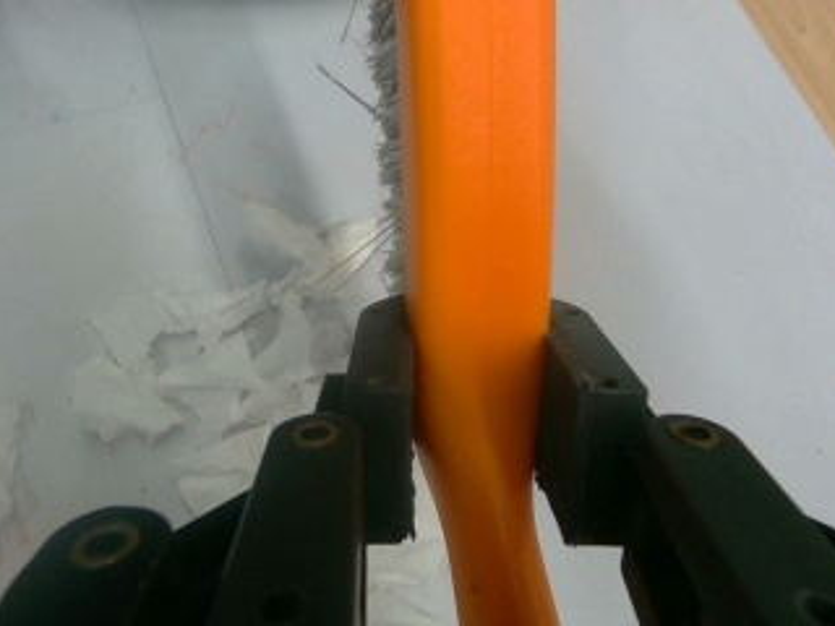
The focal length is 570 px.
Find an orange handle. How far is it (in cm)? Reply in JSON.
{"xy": [476, 53], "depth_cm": 8.0}
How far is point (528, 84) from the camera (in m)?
0.081
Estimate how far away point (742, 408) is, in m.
0.235
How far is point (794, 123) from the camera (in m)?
0.287
